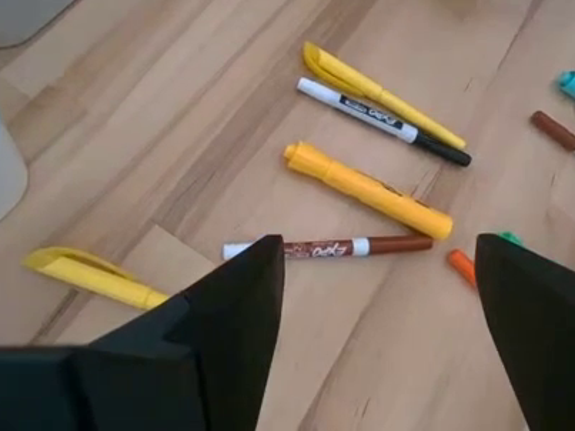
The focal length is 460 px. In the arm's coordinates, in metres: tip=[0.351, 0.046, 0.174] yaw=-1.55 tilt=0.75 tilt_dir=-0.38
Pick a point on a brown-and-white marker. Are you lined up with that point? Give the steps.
Brown-and-white marker: pixel (333, 249)
Where the gripper would land if lowered vertically: (255, 306)
Offset right in the image ≈ 0.045 m
Offset up in the image ≈ 0.035 m
Image right, in the arm's axes = (cos(yaw), sin(yaw)) = (cos(-1.55), sin(-1.55)) = (0.021, -1.000)
Image up, in the arm's axes = (-sin(yaw), cos(yaw)) = (1.000, 0.021)
Move = offset right × image right + offset up × image up = 0.045 × (0.021, -1.000) + 0.035 × (1.000, 0.021) = (0.036, -0.044) m
New position = tip + move = (0.351, 0.046) + (0.036, -0.044) = (0.387, 0.002) m
Distance to move = √(0.036² + (-0.044)²) = 0.057 m
Lined up (within 0.02 m)? 0.057 ≥ 0.02, so no
